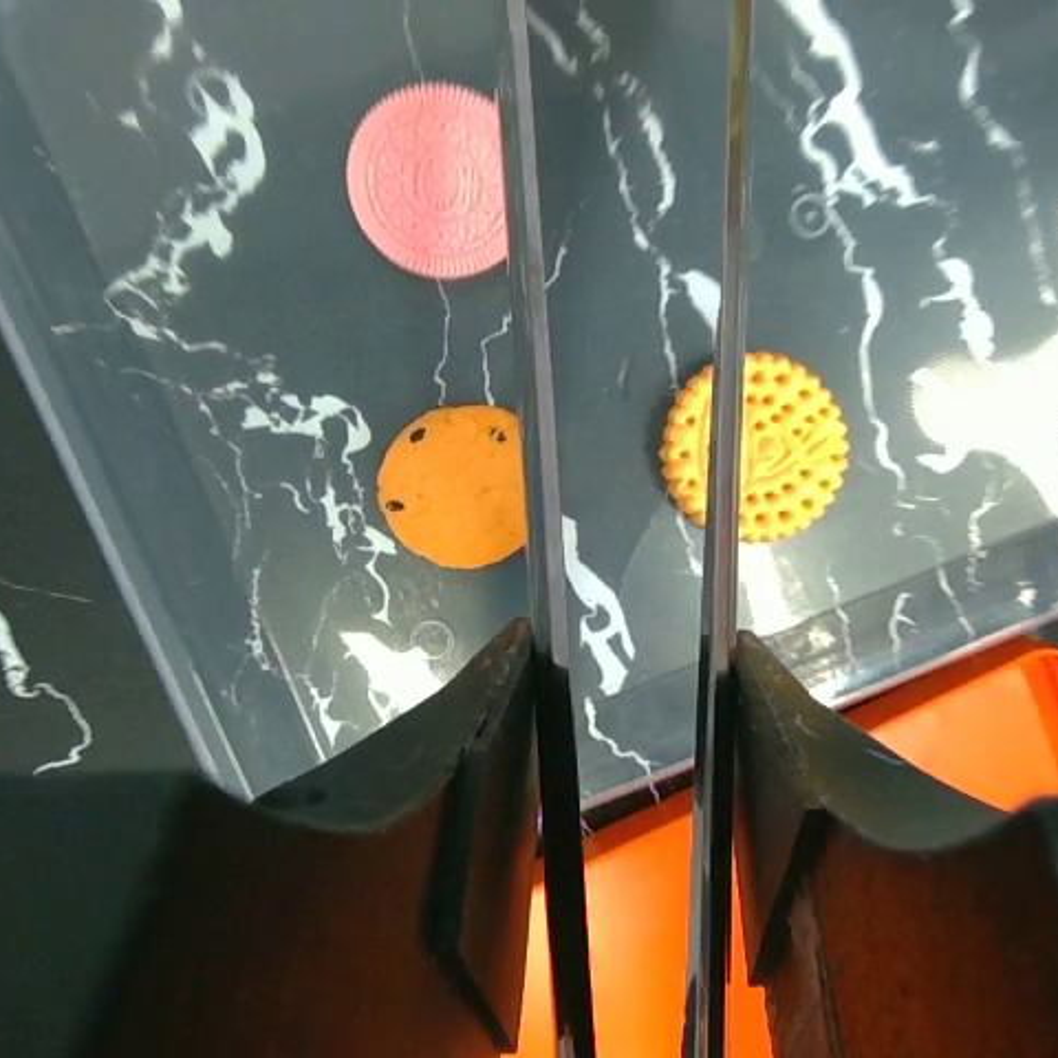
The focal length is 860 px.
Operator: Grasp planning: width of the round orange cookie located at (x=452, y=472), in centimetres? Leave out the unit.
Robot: 3.6
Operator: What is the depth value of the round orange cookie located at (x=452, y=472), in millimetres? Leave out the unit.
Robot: 214
